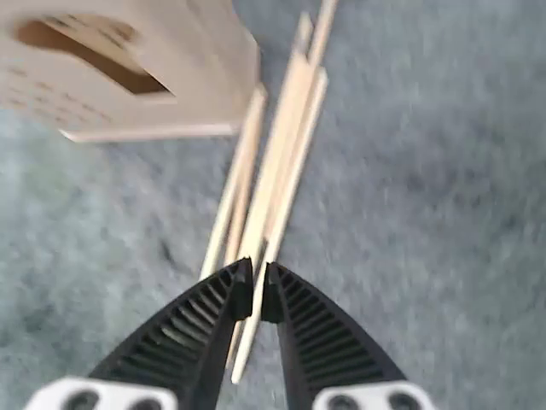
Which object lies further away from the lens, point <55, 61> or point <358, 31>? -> point <358, 31>
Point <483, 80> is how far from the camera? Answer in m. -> 0.220
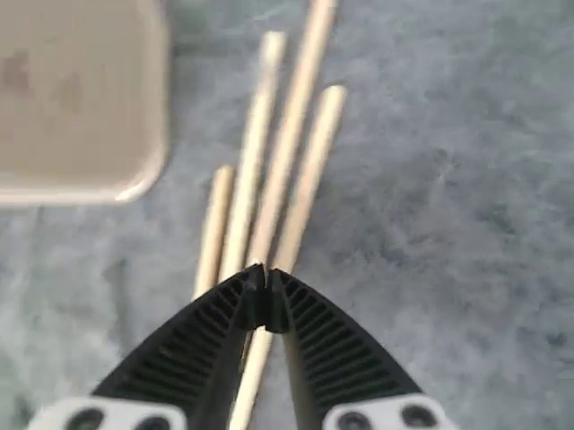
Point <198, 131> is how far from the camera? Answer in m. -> 0.143
